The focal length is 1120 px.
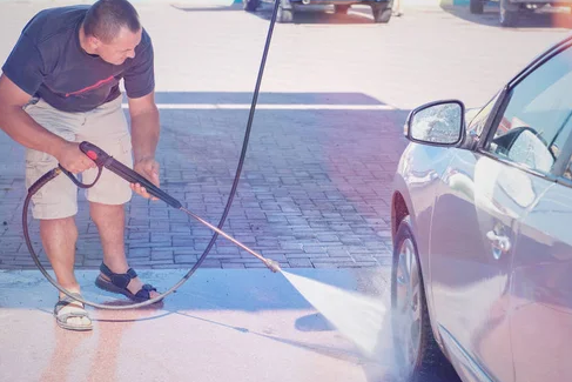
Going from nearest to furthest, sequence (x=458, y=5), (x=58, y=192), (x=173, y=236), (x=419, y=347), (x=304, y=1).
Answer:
(x=419, y=347) → (x=58, y=192) → (x=173, y=236) → (x=304, y=1) → (x=458, y=5)

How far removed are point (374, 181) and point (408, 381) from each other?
4116 millimetres

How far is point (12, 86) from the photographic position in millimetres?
4912

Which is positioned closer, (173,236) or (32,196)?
(32,196)

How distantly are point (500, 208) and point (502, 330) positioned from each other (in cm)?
36

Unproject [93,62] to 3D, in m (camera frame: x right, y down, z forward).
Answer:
(-0.86, -0.57, 5.01)

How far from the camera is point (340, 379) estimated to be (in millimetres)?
4847

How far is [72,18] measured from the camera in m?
5.00

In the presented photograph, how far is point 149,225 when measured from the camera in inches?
292

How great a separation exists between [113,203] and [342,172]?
360 cm

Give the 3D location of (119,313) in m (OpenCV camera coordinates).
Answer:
(-0.84, 0.62, 5.69)

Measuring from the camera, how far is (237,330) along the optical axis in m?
5.46

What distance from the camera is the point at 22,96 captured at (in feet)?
16.2

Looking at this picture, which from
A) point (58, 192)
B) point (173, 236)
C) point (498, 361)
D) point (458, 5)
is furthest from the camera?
point (458, 5)

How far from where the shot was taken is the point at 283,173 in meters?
8.91

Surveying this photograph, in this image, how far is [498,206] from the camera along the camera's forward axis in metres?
3.34

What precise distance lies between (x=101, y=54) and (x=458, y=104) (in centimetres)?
169

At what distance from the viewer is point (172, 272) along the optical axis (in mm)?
6296

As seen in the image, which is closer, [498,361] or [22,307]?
[498,361]

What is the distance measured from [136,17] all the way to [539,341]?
103 inches

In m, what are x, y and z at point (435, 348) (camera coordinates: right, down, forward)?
(0.59, 0.62, 4.42)

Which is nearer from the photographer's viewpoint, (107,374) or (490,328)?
(490,328)

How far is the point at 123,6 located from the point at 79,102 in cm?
69
